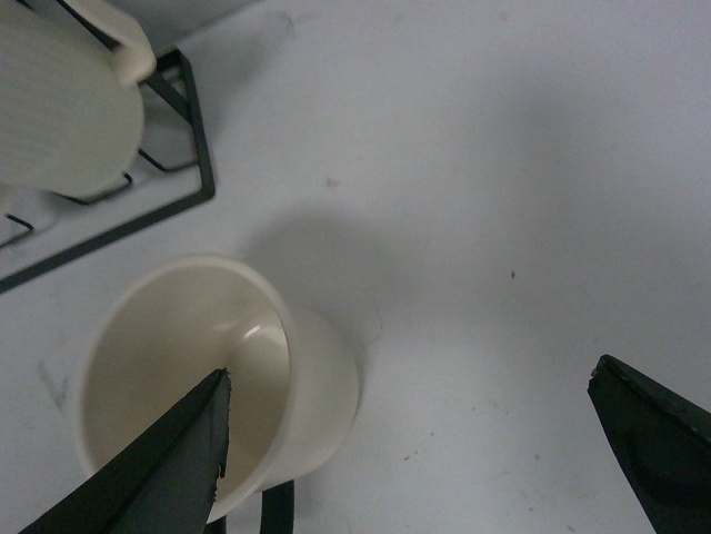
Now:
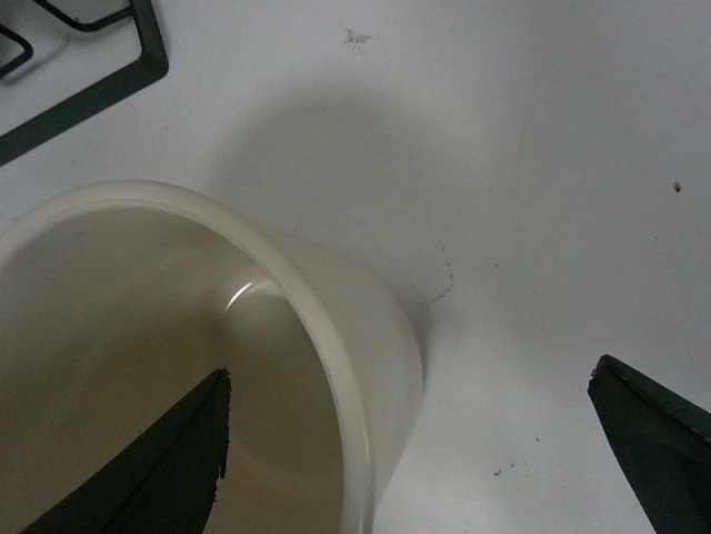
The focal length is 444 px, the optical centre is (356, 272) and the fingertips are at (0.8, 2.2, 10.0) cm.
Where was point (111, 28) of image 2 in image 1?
[183, 170]
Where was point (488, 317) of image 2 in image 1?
[402, 353]
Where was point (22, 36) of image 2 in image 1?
[126, 173]
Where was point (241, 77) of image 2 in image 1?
[260, 203]
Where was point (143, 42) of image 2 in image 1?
[202, 180]
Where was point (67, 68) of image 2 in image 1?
[150, 193]
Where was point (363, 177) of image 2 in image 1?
[332, 265]
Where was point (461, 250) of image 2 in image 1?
[388, 311]
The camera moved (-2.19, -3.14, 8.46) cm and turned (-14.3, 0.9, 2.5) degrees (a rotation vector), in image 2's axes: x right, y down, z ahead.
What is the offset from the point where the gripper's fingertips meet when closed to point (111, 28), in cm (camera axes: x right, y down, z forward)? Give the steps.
In image 1: (183, 170)
Lens distortion: small
With the camera's turn undone = (183, 170) rotated by (14.3, -0.9, -2.5) degrees = (151, 51)
Parallax in x = 151 - 111 = 40 px
Pixels from centre = 151 - 356 = -205 px
Depth = (focal length * move right - pixels from centre * move ahead) / parallax = (444 * (-2.19) - (-205) * 8.46) / 40 = (-972.36 - (-1734.3)) / 40 = 761.94 / 40 = 19.0 cm
Right of the camera ≈ -10.7 cm
Down from the camera ≈ -10.6 cm
From the fingertips = (right, down, depth) - fingertips = (-10.7, -10.6, 19.0) - (0.8, 2.2, 10.0) = (-11.5, -12.8, 9.0) cm
Between the fingers? no
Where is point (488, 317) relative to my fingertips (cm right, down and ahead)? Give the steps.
In image 1: (402, 353)
Lens distortion: small
With the camera's turn undone = (402, 353) rotated by (14.3, -0.9, -2.5) degrees = (395, 239)
Parallax in x = 395 - 488 = -93 px
Pixels from centre = 395 - 356 = 39 px
Depth = (focal length * move right - pixels from centre * move ahead) / parallax = (444 * (-2.19) - 39 * 8.46) / (-93) = (-972.36 - 329.94) / (-93) = -1302.3 / (-93) = 14.0 cm
Right of the camera = (x - centre x) * depth / focal length = (488 - 356) * 14.0 / 444 = 4.2 cm
Down from the camera = (y - centre y) * depth / focal length = (317 - 272) * 14.0 / 444 = 1.4 cm
From the fingertips = (right, down, depth) - fingertips = (4.2, 1.4, 14.0) - (0.8, 2.2, 10.0) = (3.4, -0.8, 4.0) cm
Between the fingers? no
